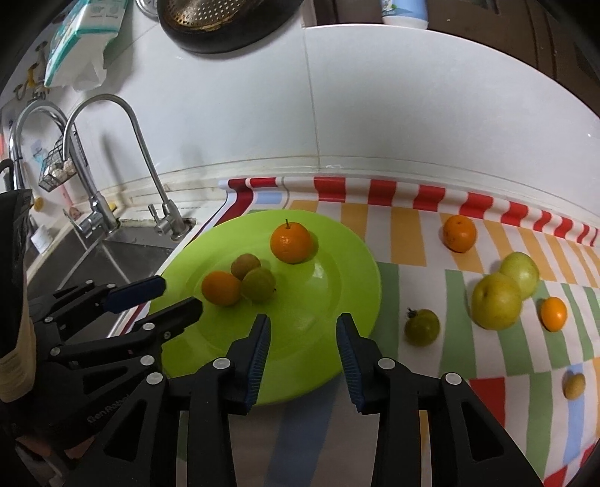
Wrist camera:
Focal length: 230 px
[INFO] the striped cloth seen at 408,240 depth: 9.6 in
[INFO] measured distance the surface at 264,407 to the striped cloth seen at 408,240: 8.7 in
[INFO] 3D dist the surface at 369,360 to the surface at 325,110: 11.1 in
